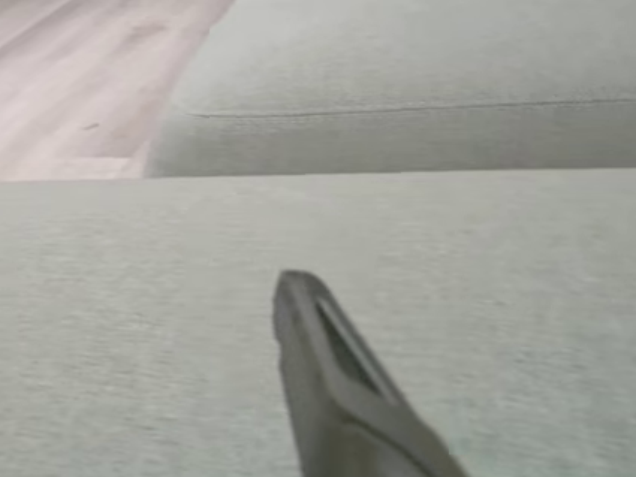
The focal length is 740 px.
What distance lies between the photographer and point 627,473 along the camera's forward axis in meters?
0.194

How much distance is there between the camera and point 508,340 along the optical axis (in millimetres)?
237

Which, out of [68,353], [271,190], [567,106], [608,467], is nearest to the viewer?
[608,467]

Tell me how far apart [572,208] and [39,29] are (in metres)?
2.185

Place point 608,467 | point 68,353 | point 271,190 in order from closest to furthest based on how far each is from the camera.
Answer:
point 608,467 → point 68,353 → point 271,190

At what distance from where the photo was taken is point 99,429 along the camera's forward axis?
204mm

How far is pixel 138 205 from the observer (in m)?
0.341

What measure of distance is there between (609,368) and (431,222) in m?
0.099

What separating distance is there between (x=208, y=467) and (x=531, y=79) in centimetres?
40.9

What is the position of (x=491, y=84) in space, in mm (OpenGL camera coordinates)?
(109, 102, -533)

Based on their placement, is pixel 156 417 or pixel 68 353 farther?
pixel 68 353

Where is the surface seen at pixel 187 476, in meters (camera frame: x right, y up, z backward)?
(-0.033, -0.062, -0.190)

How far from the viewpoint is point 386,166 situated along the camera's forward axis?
53.4 cm

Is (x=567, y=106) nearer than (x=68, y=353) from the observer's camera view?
No

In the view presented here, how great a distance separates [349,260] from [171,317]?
0.231ft

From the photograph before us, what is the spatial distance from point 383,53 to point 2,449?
439 mm

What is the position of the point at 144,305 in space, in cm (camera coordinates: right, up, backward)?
(-6.1, -2.4, -25.7)

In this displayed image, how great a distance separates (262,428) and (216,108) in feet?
1.277

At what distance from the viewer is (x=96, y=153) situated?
130.9 cm

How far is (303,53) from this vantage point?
581mm

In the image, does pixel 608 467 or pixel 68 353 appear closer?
pixel 608 467

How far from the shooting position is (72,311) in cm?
25.5

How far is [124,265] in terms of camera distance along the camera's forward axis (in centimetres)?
28.5
